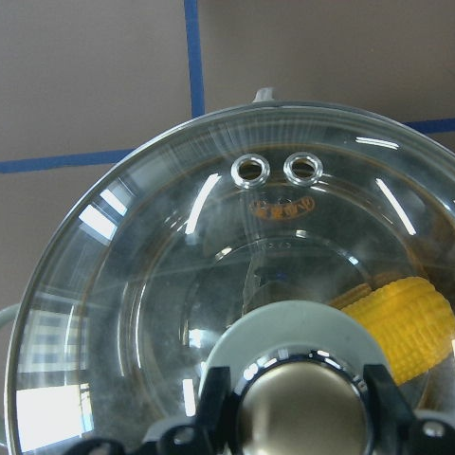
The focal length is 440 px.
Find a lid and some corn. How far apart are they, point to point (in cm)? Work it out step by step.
Lid: pixel (255, 206), depth ≈ 25.2 cm
Corn: pixel (409, 318), depth ≈ 23.1 cm
Offset across the image ≈ 10.1 cm
Depth offset = 25.2 - 23.1 = 2.1 cm
Distance = √(offset across the image² + depth offset²) = √(10.1² + 2.1²) = 10.3 cm
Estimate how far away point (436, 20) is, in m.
0.34
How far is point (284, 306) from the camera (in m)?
0.16
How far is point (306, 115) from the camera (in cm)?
20.7
